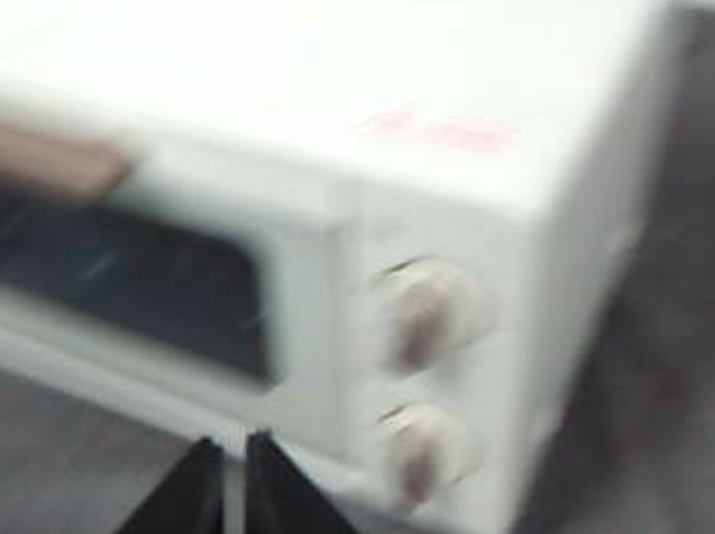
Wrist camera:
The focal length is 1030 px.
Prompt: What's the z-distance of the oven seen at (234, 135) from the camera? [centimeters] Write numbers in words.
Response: Thirty-four centimetres.

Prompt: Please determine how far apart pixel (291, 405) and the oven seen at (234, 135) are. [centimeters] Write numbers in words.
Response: Thirteen centimetres.

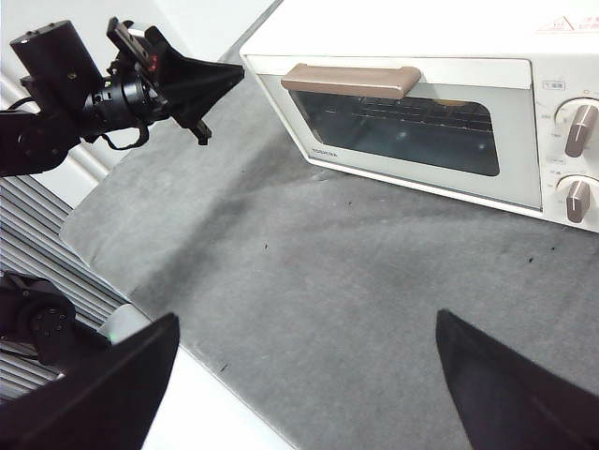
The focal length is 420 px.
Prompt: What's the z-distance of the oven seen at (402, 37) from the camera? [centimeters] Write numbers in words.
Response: Thirty-three centimetres.

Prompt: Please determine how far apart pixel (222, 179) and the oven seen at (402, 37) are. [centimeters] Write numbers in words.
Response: Forty-two centimetres.

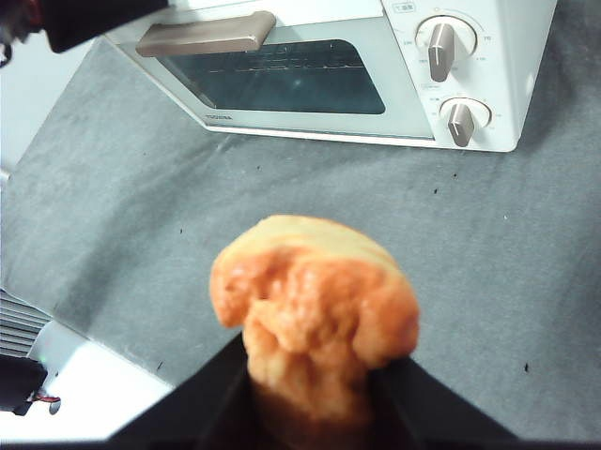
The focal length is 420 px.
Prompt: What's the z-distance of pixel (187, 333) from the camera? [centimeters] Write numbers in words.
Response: Forty-five centimetres.

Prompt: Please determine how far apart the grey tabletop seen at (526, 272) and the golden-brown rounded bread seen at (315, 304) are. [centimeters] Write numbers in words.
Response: Thirty centimetres.

